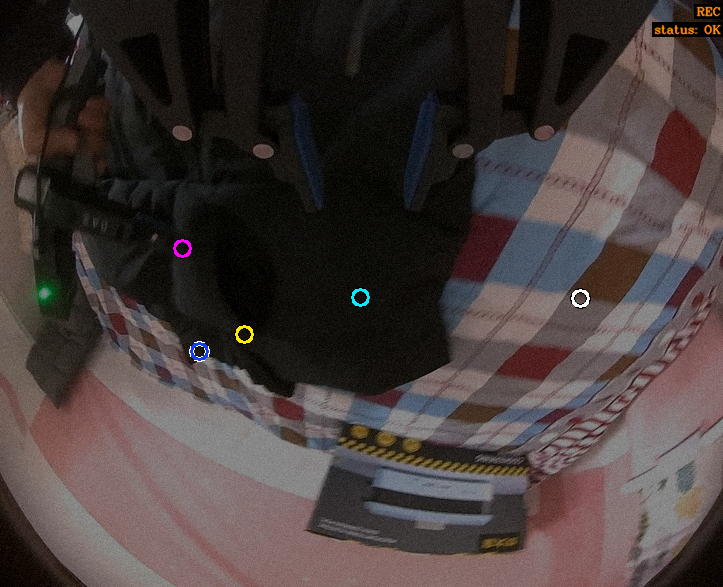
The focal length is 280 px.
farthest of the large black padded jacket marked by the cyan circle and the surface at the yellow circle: the surface at the yellow circle
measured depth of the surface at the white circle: 21 cm
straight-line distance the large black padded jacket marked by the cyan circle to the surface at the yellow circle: 20 cm
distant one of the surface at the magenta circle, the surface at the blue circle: the surface at the blue circle
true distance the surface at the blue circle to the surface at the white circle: 51 cm
